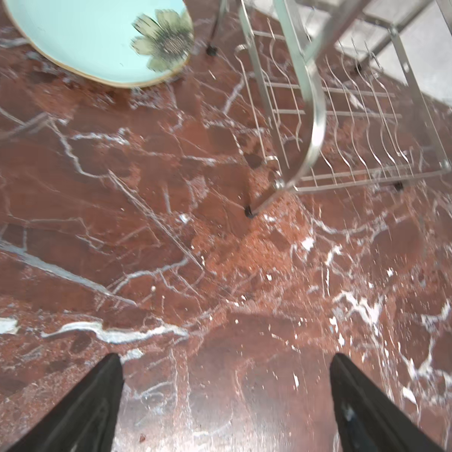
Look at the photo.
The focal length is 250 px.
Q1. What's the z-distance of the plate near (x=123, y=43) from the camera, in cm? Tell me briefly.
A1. Around 30.9 centimetres.

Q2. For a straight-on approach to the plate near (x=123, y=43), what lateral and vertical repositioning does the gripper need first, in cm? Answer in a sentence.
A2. You'd go 12.4 centimetres left and 13.5 centimetres up.

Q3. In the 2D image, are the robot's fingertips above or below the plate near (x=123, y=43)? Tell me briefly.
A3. The robot's fingertips appear below the plate near (x=123, y=43) in the 2D image.

